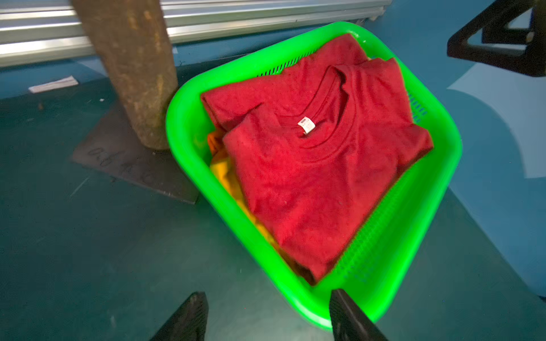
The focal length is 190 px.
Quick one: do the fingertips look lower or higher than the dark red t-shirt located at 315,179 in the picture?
lower
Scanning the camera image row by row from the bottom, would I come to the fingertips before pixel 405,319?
no
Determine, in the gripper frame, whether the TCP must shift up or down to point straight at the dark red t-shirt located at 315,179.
down
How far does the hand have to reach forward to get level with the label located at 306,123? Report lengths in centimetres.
21.7 centimetres
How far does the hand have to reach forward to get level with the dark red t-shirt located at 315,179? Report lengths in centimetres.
16.0 centimetres
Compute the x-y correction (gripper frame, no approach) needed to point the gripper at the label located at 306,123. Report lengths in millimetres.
52 millimetres right, then 26 millimetres up
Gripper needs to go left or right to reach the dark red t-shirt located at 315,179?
right
